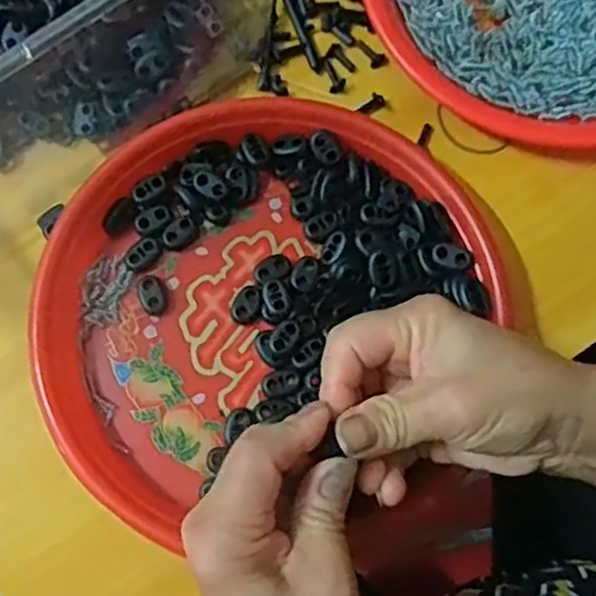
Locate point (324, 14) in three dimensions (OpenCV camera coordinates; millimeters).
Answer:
(15, -168, 429)

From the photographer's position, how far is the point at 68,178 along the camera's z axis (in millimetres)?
398

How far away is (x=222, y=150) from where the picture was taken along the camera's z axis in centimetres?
39.5

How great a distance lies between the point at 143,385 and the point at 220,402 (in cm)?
4.2

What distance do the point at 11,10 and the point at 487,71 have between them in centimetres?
27.0

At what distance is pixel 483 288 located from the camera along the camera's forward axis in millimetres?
369

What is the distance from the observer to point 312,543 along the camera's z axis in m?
0.266

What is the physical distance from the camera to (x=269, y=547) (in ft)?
0.846

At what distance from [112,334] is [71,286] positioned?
0.033m

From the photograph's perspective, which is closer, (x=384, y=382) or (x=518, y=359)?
(x=518, y=359)

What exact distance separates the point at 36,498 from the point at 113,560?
51 mm

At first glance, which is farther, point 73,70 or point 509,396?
point 73,70

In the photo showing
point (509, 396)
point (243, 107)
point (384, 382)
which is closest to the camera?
point (509, 396)

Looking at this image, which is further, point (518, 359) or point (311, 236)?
point (311, 236)

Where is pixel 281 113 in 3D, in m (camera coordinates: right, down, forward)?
(-0.010, -0.099, 0.384)

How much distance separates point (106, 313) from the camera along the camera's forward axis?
37.7 cm

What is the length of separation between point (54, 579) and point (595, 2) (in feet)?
1.418

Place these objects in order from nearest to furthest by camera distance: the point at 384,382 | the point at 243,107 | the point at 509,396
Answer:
the point at 509,396 → the point at 384,382 → the point at 243,107

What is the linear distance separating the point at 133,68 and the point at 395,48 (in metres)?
0.146

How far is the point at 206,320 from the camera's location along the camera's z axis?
1.246ft

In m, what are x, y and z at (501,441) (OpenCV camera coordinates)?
(0.079, 0.057, 0.279)

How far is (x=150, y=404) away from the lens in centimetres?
36.7

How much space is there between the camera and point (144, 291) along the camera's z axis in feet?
1.234
